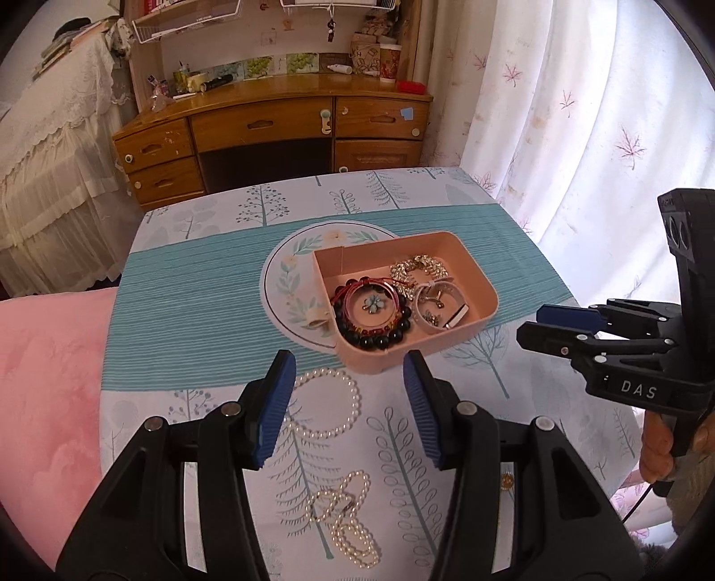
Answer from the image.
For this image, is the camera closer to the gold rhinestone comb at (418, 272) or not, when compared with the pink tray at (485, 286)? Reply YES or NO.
NO
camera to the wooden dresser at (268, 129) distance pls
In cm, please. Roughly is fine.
79 cm
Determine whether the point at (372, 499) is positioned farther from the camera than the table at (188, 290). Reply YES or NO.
NO
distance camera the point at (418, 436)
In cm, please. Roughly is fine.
22 cm
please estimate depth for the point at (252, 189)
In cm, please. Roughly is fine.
45 cm
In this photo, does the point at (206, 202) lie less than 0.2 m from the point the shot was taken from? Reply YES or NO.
NO
